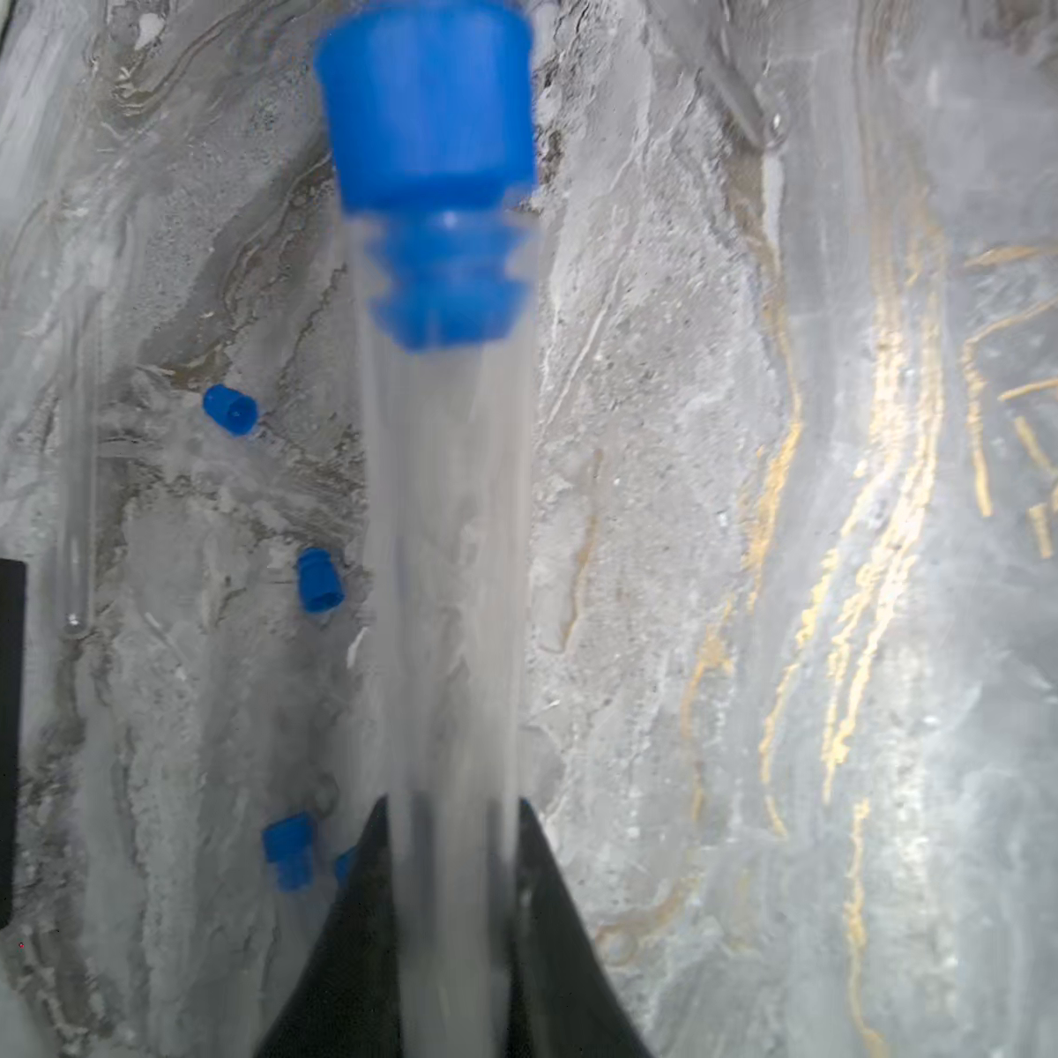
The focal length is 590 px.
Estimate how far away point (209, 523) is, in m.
0.249
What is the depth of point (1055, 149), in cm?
19.0
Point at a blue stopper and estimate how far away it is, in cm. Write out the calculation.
Pixel: (319, 582)
Edges: (307, 550), (327, 611)
Apparent size = √((327 − 307)² + (611 − 550)²) = 64 px
Physical size ≈ 2.3 cm
Distance from the camera = focal length × physical size / apparent size = 590 × 2.3 / 64 = 21.2 cm
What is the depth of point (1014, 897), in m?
0.162
